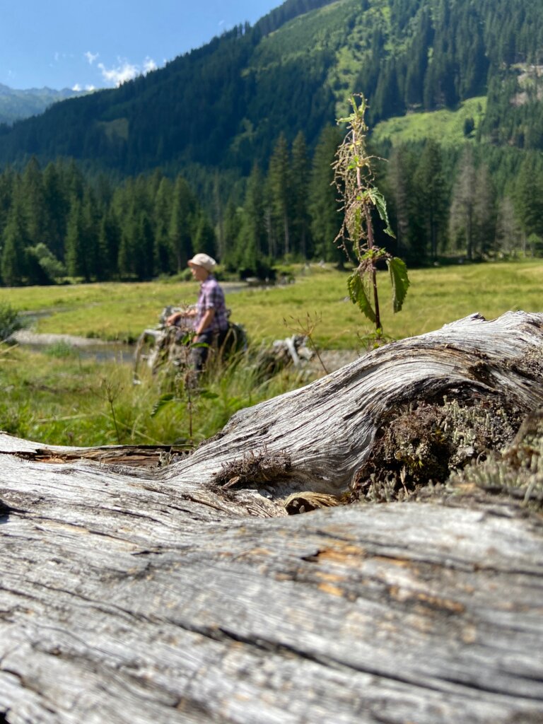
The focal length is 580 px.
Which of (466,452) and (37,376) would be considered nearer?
(466,452)

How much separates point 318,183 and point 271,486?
81.0 m

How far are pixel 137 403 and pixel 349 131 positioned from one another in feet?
12.1

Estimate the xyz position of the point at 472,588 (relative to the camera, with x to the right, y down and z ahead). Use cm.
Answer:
(43, 48, 123)

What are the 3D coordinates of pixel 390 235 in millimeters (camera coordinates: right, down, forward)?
(618, -655, 2994)

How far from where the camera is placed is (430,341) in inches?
115

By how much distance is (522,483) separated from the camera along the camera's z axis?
1509 millimetres

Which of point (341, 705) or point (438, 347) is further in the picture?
point (438, 347)

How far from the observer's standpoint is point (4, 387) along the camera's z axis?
8266mm

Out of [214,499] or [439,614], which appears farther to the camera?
[214,499]

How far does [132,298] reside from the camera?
54.3 metres

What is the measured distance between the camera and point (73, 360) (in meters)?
15.5

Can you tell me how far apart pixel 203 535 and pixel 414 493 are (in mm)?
680

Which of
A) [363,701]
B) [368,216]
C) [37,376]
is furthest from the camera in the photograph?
[37,376]

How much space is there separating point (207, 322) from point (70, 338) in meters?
21.8

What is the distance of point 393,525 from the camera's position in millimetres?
1481

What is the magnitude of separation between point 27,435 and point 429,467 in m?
4.27

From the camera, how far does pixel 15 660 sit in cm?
157

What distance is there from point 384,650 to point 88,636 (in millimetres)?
831

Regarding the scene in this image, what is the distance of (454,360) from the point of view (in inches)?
108

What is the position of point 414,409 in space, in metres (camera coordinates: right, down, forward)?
(0.64, 0.21, 2.57)

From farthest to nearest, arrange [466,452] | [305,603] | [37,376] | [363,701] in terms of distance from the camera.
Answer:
[37,376]
[466,452]
[305,603]
[363,701]

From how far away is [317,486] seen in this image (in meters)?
2.75
